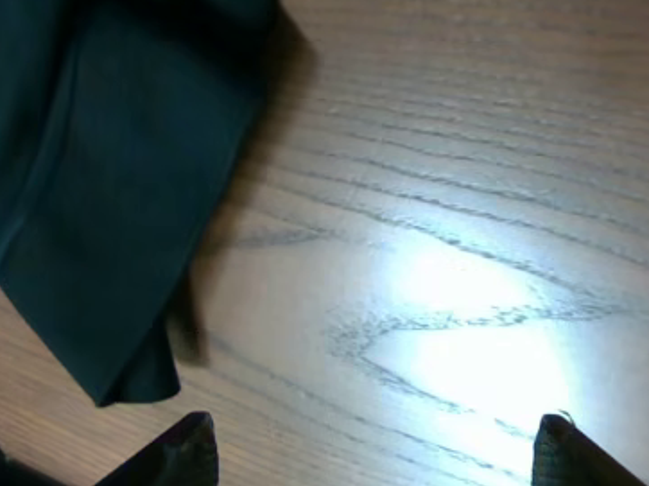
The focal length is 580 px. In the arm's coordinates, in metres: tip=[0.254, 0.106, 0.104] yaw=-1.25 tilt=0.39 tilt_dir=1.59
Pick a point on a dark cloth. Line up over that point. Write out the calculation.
Dark cloth: pixel (36, 88)
Where the gripper would land: (503, 251)
Error right in the image ≈ -0.156 m
Error up in the image ≈ 0.052 m
Image right, in the arm's axes = (cos(yaw), sin(yaw)) = (cos(-1.25), sin(-1.25)) = (0.315, -0.949)
Image up, in the arm's axes = (-sin(yaw), cos(yaw)) = (0.949, 0.315)
Move = error right × image right + error up × image up = -0.156 × (0.315, -0.949) + 0.052 × (0.949, 0.315) = (0.000, 0.164) m
New position = tip + move = (0.254, 0.106) + (0.000, 0.164) = (0.254, 0.270) m
Length of the move = √(0.000² + 0.164²) = 0.164 m
Lined up to begin with (within 0.02 m)? 0.164 ≥ 0.02, so no
